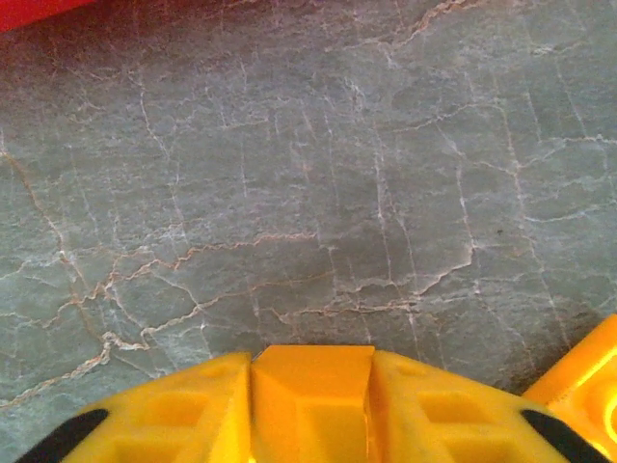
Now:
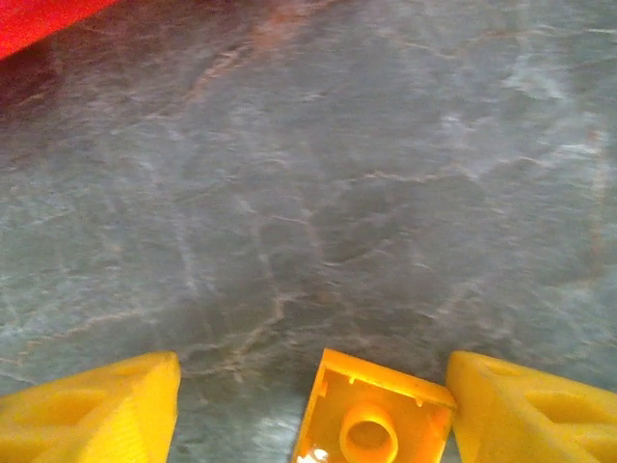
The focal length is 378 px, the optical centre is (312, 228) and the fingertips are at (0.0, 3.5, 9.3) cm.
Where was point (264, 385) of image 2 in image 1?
[438, 331]
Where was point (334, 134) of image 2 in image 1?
[560, 90]
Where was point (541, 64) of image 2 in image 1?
out of view
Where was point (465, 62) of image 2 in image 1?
out of view
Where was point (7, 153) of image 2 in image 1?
[208, 52]
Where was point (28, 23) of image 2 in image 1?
out of view
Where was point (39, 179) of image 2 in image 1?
[235, 84]
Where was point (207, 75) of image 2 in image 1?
[439, 10]
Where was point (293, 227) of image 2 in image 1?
[499, 176]
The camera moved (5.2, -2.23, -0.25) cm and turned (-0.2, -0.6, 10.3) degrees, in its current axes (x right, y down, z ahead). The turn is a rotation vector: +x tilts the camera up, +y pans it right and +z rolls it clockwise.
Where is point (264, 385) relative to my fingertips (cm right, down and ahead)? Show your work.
Same point in image 1: (438, 331)
Lens distortion: small
Without the rotation = (438, 331) rotated by (0.2, 0.6, -10.3) degrees = (459, 305)
Disparity in x = 459 - 264 = 195 px
Pixels from centre = 459 - 312 = 147 px
Depth = (focal length × move right - pixels from centre × move ahead) / disparity = (378 × 5.2 - 147 × (-0.25)) / 195 = (1965.6 - (-36.75)) / 195 = 2002.35 / 195 = 10.3 cm
Right of the camera = (x - centre x) × depth / focal length = (264 - 312) × 10.3 / 378 = -1.3 cm
Down from the camera = (y - centre y) × depth / focal length = (385 - 228) × 10.3 / 378 = 4.3 cm
Offset = (right, down, depth) - fingertips = (-1.3, 4.3, 10.3) - (0.0, 3.5, 9.3) = (-1.3, 0.8, 1.0) cm
Between the fingers? maybe
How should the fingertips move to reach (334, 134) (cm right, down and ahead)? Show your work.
Same point in image 1: (560, 90)
Lens distortion: small
Without the rotation = (560, 90) rotated by (0.2, 0.6, -10.3) degrees = (537, 45)
Disparity in x = 537 - 334 = 203 px
Pixels from centre = 537 - 312 = 225 px
Depth = (focal length × move right - pixels from centre × move ahead) / disparity = (378 × 5.2 - 225 × (-0.25)) / 203 = (1965.6 - (-56.25)) / 203 = 2021.85 / 203 = 10.0 cm
Right of the camera = (x - centre x) × depth / focal length = (334 - 312) × 10.0 / 378 = 0.6 cm
Down from the camera = (y - centre y) × depth / focal length = (134 - 228) × 10.0 / 378 = -2.5 cm
Offset = (right, down, depth) - fingertips = (0.6, -2.5, 10.0) - (0.0, 3.5, 9.3) = (0.6, -6.0, 0.7) cm
Between the fingers? no
